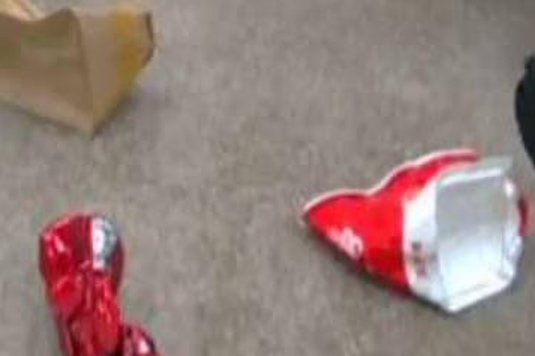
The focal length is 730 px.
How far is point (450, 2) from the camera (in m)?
0.869
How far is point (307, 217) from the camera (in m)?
0.552
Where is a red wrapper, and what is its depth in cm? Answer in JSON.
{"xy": [101, 328], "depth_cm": 41.4}
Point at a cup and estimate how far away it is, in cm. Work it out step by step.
Pixel: (429, 232)
Opposite edges: (358, 266), (524, 201)
Apparent span = √((524 − 358)² + (266 − 201)²) = 178 px
Actual span ≈ 12.7 cm
Depth = focal length × actual span / apparent span = 730 × 12.7 / 178 = 52.1 cm
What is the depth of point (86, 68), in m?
0.586
